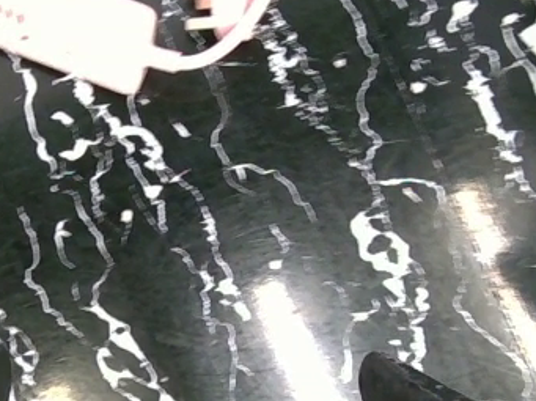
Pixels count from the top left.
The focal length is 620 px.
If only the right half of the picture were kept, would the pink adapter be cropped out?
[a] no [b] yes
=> b
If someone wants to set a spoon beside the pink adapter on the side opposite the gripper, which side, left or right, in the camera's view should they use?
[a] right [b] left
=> b
